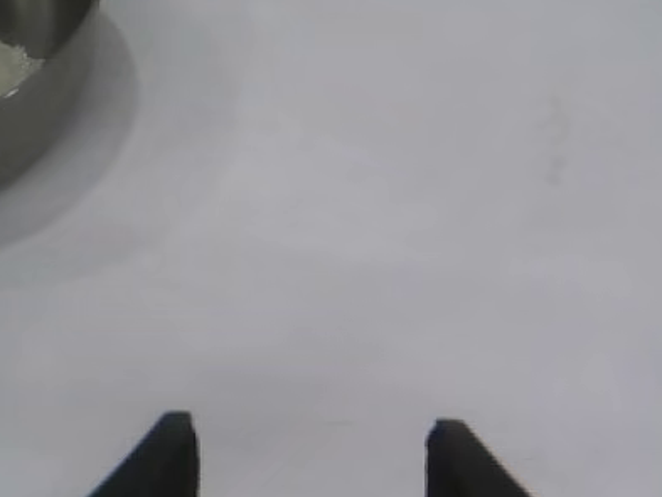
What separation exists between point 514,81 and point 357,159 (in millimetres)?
101

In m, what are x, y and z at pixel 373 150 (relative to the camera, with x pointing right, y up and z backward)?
(0.021, 0.049, -0.436)

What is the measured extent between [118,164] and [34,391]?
0.124 metres

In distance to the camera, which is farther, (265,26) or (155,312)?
(265,26)

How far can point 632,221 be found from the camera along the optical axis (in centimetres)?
41.5

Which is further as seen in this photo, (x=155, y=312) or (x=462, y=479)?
(x=155, y=312)

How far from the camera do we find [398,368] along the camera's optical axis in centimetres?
36.8

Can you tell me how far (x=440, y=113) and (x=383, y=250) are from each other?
0.092 meters

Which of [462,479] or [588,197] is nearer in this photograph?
[462,479]

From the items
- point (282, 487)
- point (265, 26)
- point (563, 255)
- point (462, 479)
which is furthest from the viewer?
point (265, 26)

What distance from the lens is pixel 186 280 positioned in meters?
0.390

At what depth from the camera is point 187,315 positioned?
38.0 centimetres

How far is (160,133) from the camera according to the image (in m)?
0.438

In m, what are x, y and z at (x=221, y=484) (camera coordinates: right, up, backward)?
(-0.043, -0.092, -0.337)

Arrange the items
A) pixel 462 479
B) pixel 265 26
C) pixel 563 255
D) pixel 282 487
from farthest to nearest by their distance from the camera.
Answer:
1. pixel 265 26
2. pixel 563 255
3. pixel 282 487
4. pixel 462 479

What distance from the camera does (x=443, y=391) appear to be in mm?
362

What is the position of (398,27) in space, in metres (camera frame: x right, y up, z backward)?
(0.038, 0.124, -0.487)

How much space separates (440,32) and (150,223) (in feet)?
0.651

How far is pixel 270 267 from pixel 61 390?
0.105m

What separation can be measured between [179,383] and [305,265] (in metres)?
0.079

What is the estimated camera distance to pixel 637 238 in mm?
410

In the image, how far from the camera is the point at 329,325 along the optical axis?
37.9 centimetres

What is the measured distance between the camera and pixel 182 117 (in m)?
0.445
